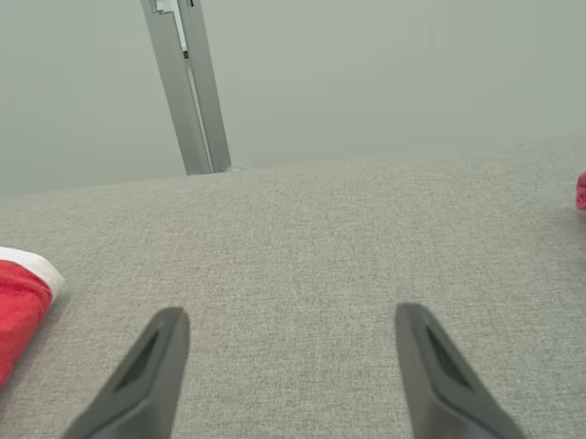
Does the gap between the lens and pixel (162, 216) exceed 30 inches?
Answer: nope
I'd like to know the distance between pixel (162, 216) and pixel (11, 167). (in inches) Round it. Digits only.
Answer: 22
How much is the distance from pixel (208, 78) to pixel (407, 102) (inches)? Round it. Digits only.
Answer: 11
Compute the depth of pixel (267, 217) in camera coordinates. (in inches) Round it. Digits only.
Answer: 15
